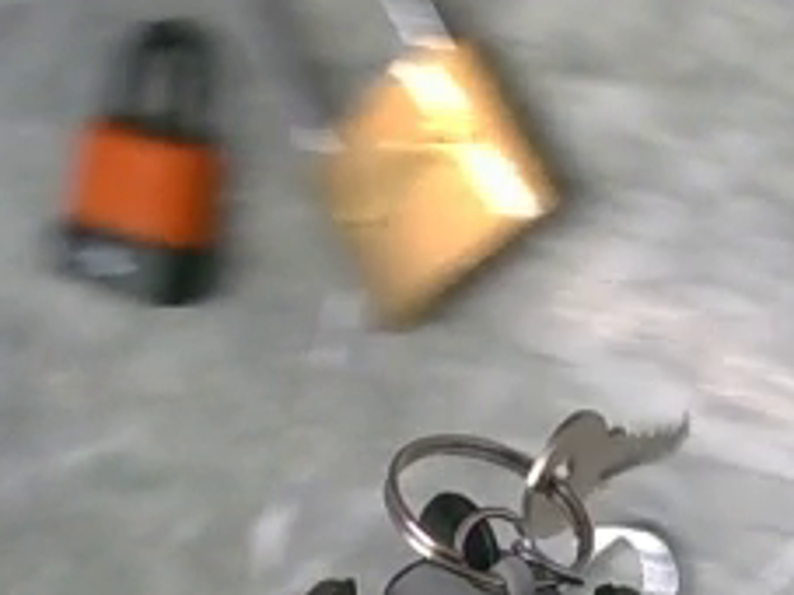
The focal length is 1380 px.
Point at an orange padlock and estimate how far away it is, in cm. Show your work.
Pixel: (138, 232)
Opposite edges: (139, 33), (139, 295)
Size in the image = 295 − 33 = 262 px
Physical size ≈ 7.2 cm
Distance from the camera = focal length × physical size / size in the image = 1380 × 7.2 / 262 = 37.9 cm
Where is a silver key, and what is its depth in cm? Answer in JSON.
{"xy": [589, 449], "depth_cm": 18.6}
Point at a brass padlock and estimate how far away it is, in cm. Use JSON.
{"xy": [435, 180], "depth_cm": 31.1}
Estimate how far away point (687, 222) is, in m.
0.296
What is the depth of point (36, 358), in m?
0.427
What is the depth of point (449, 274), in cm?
31.5
